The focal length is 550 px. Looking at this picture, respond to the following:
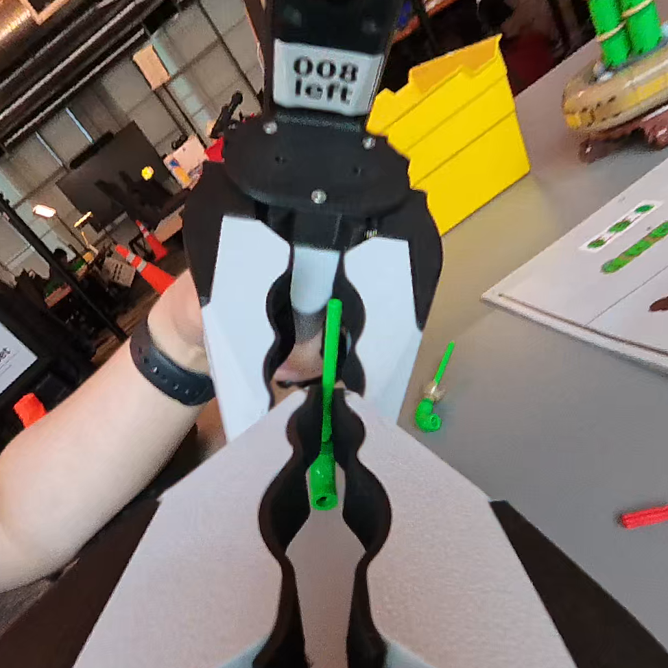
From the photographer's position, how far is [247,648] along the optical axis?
6.3cm

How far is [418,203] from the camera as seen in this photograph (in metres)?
0.232

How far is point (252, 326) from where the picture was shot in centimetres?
18.0

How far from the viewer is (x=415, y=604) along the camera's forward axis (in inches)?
2.76

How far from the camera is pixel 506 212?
0.463m

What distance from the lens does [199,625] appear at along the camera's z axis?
67 millimetres

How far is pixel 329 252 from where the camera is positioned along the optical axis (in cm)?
23.0

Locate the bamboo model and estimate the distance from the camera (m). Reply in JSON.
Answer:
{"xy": [627, 18], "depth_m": 0.391}

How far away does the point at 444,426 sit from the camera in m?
0.276
